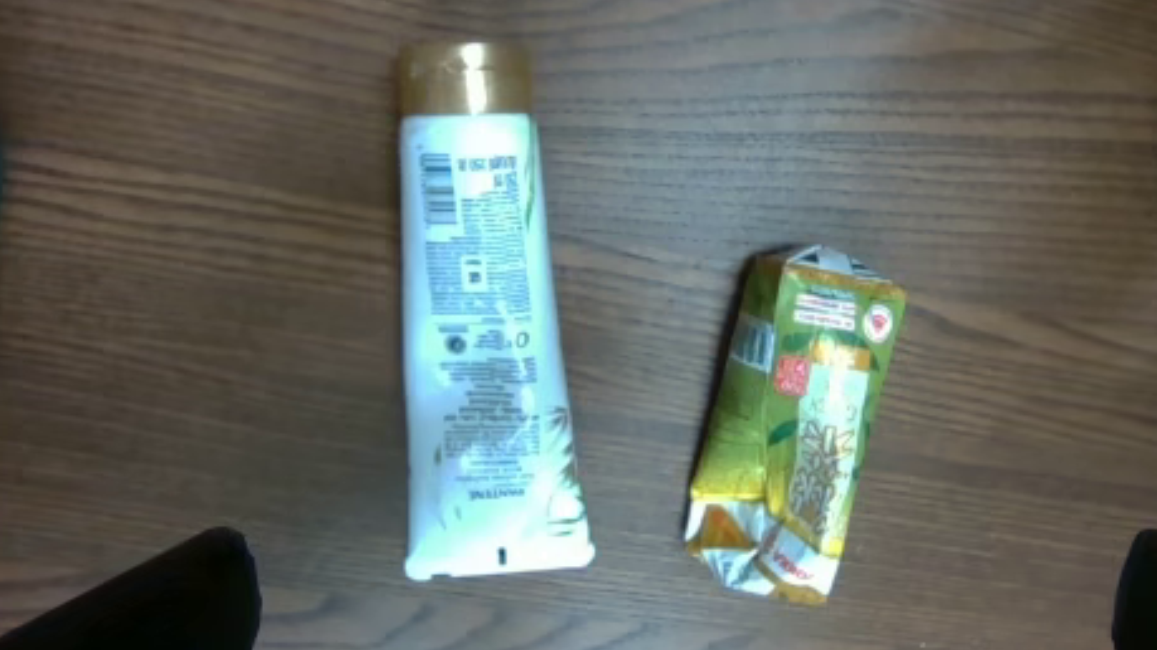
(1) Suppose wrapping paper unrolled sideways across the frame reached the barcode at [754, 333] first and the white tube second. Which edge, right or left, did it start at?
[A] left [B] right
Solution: B
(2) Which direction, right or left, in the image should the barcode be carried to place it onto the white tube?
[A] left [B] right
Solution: A
